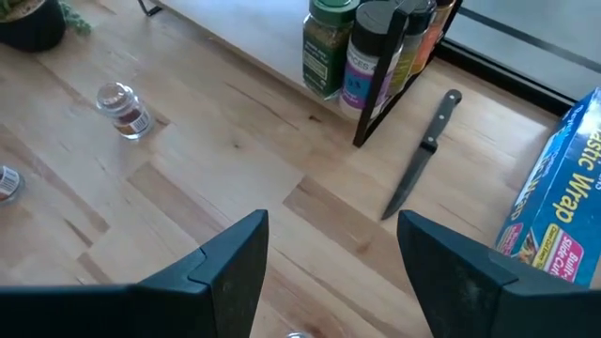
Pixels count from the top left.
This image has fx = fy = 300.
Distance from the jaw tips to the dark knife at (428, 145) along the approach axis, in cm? About 25.4 cm.
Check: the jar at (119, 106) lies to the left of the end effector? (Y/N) Y
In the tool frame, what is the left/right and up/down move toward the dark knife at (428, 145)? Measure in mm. Move 135 mm to the right and 45 mm down.
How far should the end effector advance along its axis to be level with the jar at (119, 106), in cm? 23.6 cm along the approach axis.
